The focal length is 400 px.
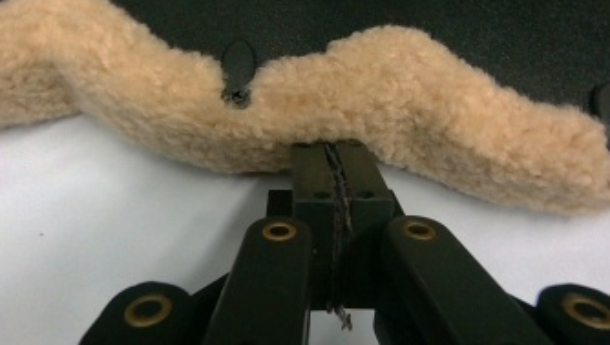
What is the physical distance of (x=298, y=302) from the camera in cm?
5.5

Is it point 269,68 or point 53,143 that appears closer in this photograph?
point 269,68

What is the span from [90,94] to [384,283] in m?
0.07

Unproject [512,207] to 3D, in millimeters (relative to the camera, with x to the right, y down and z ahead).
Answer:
(59, 10, 116)

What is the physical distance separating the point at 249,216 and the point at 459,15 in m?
0.07

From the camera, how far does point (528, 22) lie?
0.10m

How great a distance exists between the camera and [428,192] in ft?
0.35

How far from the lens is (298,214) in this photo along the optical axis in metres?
0.07

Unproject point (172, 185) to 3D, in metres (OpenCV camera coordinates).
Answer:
(-0.038, 0.004, 0.112)

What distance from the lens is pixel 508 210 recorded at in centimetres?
11.6

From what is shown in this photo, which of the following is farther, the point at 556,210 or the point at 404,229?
the point at 556,210

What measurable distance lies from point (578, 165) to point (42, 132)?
5.49 inches

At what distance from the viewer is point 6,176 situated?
0.359 ft

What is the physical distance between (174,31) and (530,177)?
3.50 inches

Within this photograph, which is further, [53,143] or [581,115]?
[53,143]

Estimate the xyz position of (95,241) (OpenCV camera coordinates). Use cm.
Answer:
(-5.6, 1.9, 10.4)

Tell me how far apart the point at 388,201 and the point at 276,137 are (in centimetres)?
3.0

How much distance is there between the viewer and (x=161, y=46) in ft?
0.30

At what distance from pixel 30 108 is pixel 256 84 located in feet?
0.21

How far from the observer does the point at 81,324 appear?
97mm

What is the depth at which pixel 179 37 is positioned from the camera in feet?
0.32
